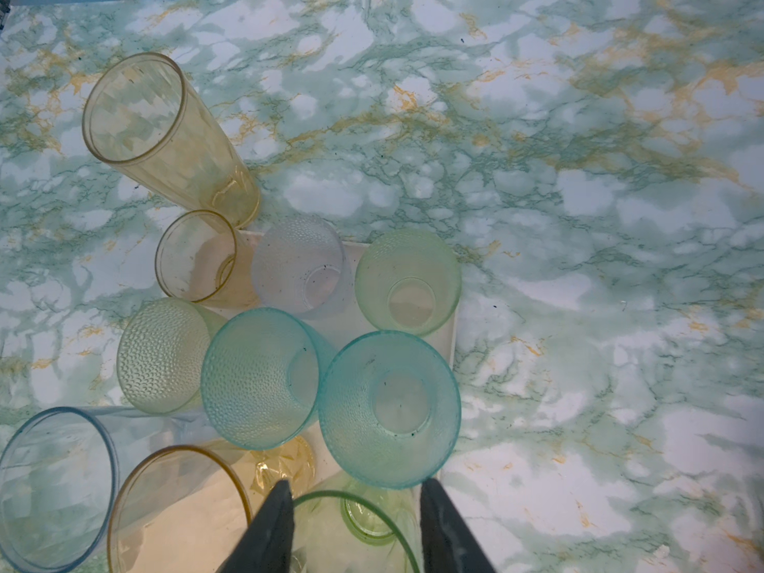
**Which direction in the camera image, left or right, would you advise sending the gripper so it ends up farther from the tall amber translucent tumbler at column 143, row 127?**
Right

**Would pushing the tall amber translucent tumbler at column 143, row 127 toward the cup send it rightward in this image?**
Yes

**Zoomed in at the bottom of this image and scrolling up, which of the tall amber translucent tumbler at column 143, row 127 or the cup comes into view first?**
The cup

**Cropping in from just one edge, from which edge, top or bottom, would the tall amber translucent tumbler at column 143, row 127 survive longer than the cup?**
Bottom

